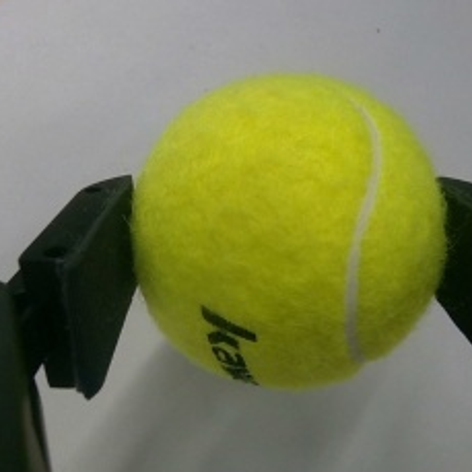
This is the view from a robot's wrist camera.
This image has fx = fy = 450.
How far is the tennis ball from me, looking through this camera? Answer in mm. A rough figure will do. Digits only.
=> 78
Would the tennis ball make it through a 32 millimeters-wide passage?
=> No
